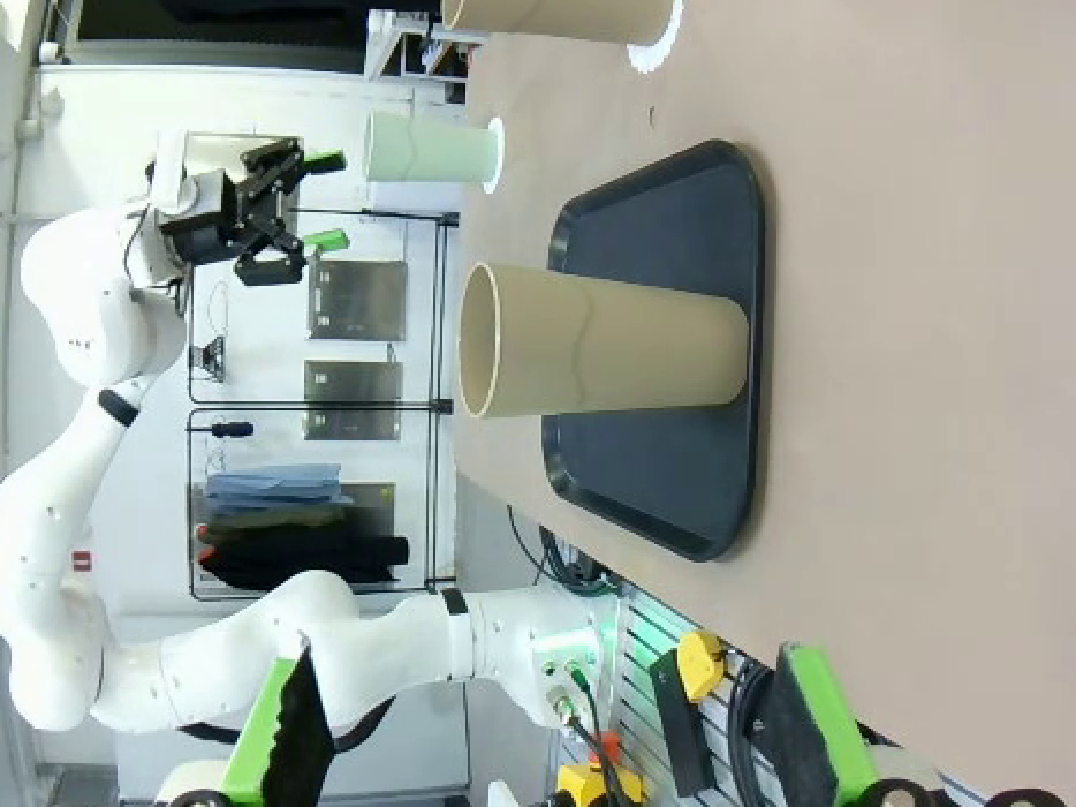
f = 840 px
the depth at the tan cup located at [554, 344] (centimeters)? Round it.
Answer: 43
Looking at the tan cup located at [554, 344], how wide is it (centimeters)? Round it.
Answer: 7
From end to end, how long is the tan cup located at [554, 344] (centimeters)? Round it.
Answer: 17
